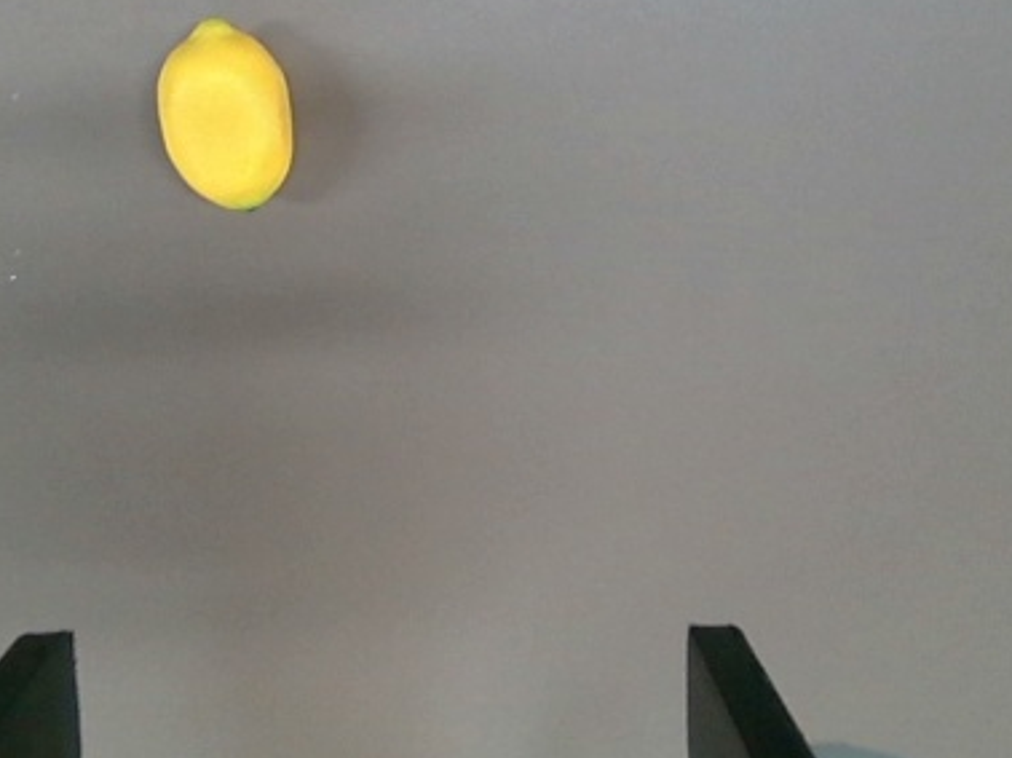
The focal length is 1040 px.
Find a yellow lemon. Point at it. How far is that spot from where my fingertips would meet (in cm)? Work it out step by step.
Where the fingertips would meet: at (383, 646), depth ≈ 16.4 cm
Yellow lemon: at (220, 79), depth ≈ 47.1 cm
Ahead = object depth − fingertip depth = 47.1 − 16.4 = 30.7 cm
Right of the fingertips ≈ -9.4 cm
Down from the fingertips ≈ -14.6 cm
Straight-line distance = √(ahead² + right² + down²) = √(30.7² + (-9.4)² + (-14.6)²) = 35.3 cm
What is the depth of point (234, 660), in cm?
62.0
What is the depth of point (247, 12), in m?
0.52
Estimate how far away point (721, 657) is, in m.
0.14
